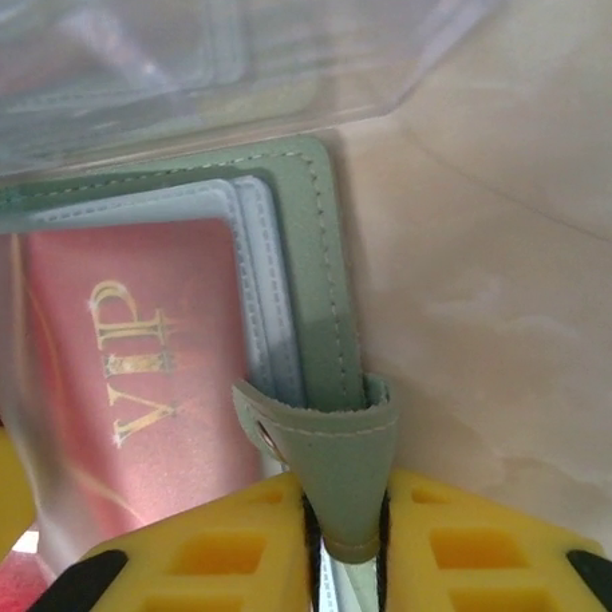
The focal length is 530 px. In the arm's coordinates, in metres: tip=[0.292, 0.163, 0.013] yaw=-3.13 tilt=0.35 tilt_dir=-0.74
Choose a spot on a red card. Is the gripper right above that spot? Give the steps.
Red card: at (135, 304)
Going straight down, the gripper lands at: (349, 495)
Gap right in the picture ≈ -0.037 m
Gap up in the picture ≈ 0.033 m
Picture right, in the arm's axes = (cos(yaw), sin(yaw)) = (cos(-3.13), sin(-3.13)) = (-1.000, -0.012)
Picture up, in the arm's axes = (-sin(yaw), cos(yaw)) = (0.012, -1.000)
Move = gap right * picture right + gap up * picture up = -0.037 * (-1.000, -0.012) + 0.033 * (0.012, -1.000) = (0.037, -0.033) m
New position = tip + move = (0.292, 0.163) + (0.037, -0.033) = (0.329, 0.130) m
Length of the move = sqrt(0.037^2 + (-0.033)^2) = 0.050 m
Lined up (within 0.02 m)? 0.050 >= 0.02, so no
